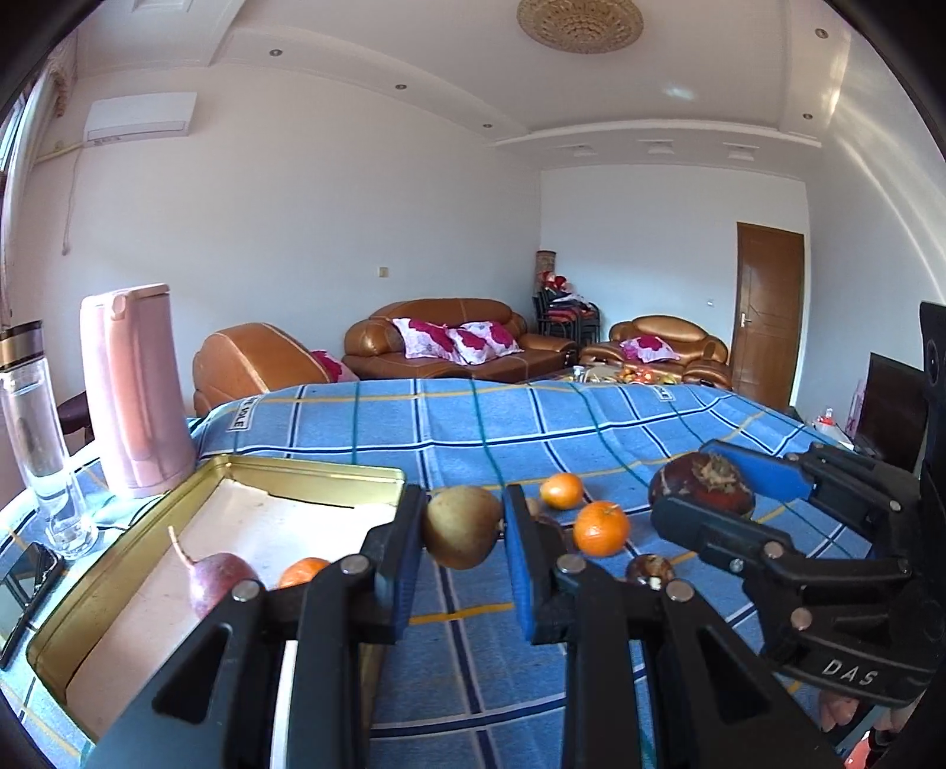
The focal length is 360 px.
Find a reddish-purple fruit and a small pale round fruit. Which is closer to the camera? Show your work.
Reddish-purple fruit: at (214, 575), depth ≈ 15.2 cm
Small pale round fruit: at (461, 519), depth ≈ 10.1 cm
Comparison: 10.1 < 15.2
Closer: small pale round fruit
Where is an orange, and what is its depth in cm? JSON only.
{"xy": [602, 527], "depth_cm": 25.0}
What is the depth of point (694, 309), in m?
3.432
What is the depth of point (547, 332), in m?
4.093
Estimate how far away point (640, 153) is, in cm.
306.2
